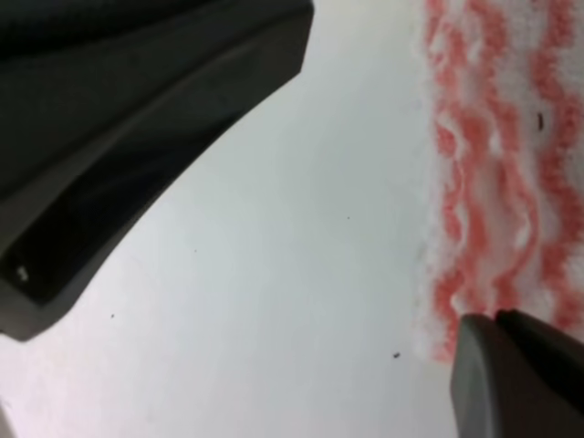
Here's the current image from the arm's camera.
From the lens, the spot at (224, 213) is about 0.180 m away.
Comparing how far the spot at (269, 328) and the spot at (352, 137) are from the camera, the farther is the spot at (269, 328).
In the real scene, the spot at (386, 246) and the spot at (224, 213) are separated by 0.055 m, point to point.
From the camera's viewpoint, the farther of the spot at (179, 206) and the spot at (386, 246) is the spot at (179, 206).
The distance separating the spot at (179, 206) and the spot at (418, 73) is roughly 0.090 m.
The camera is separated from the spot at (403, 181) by 0.150 m.
